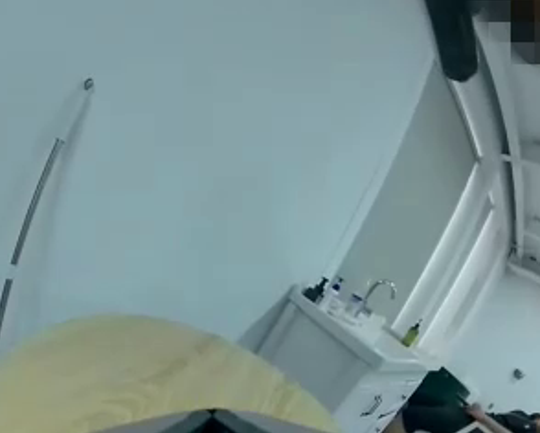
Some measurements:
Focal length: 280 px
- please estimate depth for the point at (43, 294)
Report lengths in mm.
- approximately 613 mm
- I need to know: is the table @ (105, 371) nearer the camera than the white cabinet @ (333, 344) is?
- yep
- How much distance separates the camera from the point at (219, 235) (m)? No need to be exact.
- approximately 0.92 m
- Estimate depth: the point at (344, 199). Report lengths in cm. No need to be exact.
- approximately 124 cm
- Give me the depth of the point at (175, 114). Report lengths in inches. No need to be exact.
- approximately 30 in
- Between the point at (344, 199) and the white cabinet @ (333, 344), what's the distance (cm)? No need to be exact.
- approximately 62 cm
